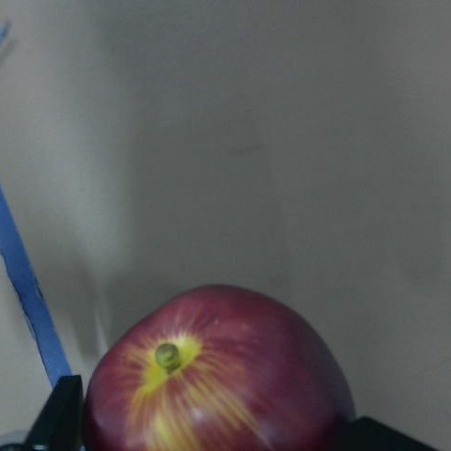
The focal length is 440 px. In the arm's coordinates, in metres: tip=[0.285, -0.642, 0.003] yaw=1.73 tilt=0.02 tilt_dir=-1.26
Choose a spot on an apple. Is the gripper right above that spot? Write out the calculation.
Apple: at (224, 370)
Spot straight below the gripper: (212, 374)
Offset right in the image ≈ 0.001 m
Offset up in the image ≈ 0.025 m
Image right, in the arm's axes = (cos(yaw), sin(yaw)) = (cos(1.73), sin(1.73)) = (-0.159, 0.987)
Image up, in the arm's axes = (-sin(yaw), cos(yaw)) = (-0.987, -0.159)
Move = offset right × image right + offset up × image up = 0.001 × (-0.159, 0.987) + 0.025 × (-0.987, -0.159) = (-0.025, -0.003) m
Target = tip + move = (0.285, -0.642) + (-0.025, -0.003) = (0.260, -0.645) m
Distance to move = √((-0.025)² + (-0.003)²) = 0.025 m
Lined up (within 0.02 m)? 0.025 ≥ 0.02, so no
